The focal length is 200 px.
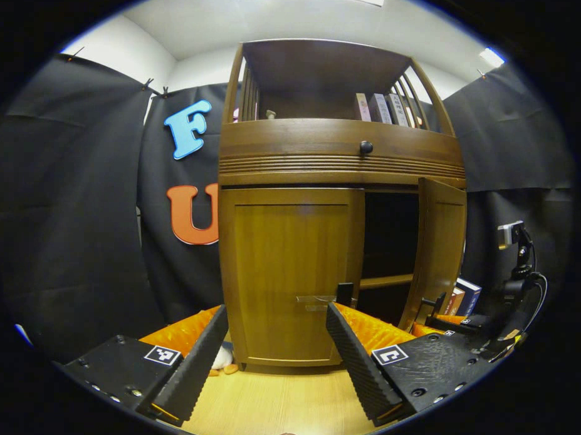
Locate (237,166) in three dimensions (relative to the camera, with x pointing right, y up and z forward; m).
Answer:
(-0.097, 0.106, 0.349)

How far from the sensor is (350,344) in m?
0.088

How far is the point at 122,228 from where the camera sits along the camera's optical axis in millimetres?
630

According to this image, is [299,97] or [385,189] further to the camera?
[299,97]

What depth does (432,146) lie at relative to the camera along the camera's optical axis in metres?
0.344

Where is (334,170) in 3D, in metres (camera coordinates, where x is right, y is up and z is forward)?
(0.081, 0.097, 0.352)

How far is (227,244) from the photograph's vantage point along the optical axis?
35.9 cm

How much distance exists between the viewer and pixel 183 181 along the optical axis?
2.624ft

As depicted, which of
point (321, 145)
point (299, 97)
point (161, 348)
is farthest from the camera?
point (299, 97)

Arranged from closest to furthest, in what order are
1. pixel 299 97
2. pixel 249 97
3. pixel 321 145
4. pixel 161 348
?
pixel 161 348 < pixel 321 145 < pixel 249 97 < pixel 299 97

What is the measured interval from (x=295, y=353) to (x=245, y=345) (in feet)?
0.423

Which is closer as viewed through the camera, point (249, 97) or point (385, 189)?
point (385, 189)

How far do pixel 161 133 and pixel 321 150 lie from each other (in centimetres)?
88.3

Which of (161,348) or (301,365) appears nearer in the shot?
(161,348)

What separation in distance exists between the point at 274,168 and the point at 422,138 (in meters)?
0.340

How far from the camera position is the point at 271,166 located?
350 mm

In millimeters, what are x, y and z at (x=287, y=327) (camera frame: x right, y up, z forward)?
(-5, -280, 387)

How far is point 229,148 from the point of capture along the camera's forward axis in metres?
0.349

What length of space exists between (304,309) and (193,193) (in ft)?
2.326

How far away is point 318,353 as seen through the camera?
1.298 feet

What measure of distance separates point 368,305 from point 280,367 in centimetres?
33.6

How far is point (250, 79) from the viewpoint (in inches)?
21.38

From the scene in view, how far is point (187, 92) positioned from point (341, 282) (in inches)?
47.34
